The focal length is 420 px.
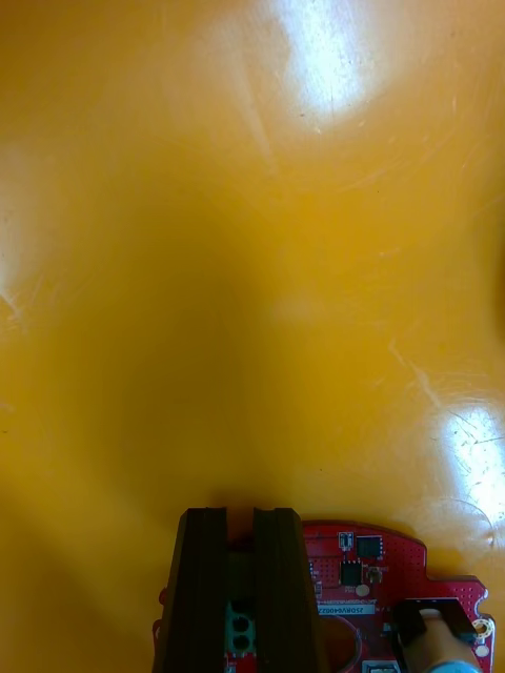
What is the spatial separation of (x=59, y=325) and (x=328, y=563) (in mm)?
89

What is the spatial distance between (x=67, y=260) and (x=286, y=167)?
47mm

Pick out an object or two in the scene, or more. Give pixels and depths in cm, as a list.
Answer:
- round red circuit board (363, 573): 10.8 cm

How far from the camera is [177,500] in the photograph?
0.103 m

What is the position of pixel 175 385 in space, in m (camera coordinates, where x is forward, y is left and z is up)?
(0.092, 0.015, -0.013)

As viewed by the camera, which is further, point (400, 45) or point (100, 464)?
point (100, 464)

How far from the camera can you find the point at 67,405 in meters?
0.094

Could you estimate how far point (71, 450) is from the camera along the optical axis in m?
0.098

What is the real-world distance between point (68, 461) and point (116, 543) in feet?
0.090

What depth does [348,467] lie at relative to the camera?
9.9cm

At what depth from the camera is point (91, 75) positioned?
2.86 inches

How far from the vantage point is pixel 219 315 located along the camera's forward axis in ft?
0.285

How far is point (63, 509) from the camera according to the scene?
0.341ft

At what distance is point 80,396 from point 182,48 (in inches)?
2.87

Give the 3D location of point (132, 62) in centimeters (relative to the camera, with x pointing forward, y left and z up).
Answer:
(7.2, 1.9, 4.6)

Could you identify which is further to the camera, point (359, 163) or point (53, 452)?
point (53, 452)

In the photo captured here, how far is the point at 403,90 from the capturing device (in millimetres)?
73
